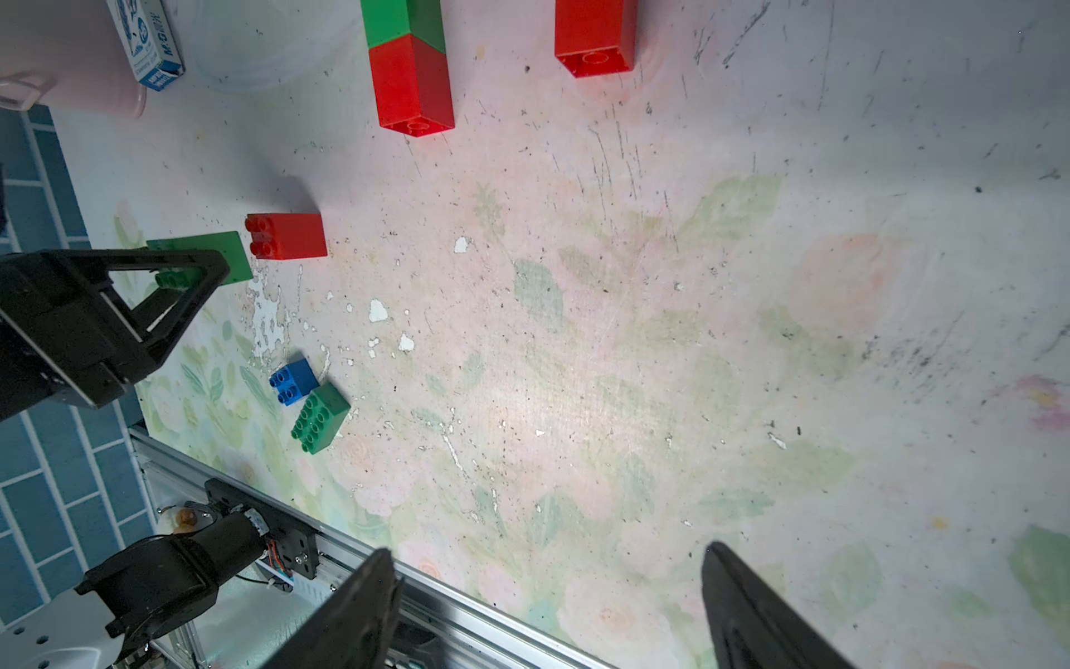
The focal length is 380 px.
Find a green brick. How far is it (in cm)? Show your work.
Position in the image: (414, 22)
Opposite edges: (364, 27), (442, 27)
Size in pixels = 442 - 364 = 78 px
Physical size: about 4.4 cm
Depth = focal length * physical size / size in pixels = 380 * 4.4 / 78 = 21.4 cm
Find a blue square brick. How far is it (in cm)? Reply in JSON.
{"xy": [295, 382], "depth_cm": 35.2}
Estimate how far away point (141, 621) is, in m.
0.349
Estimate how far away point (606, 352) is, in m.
0.243
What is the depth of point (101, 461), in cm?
56.0
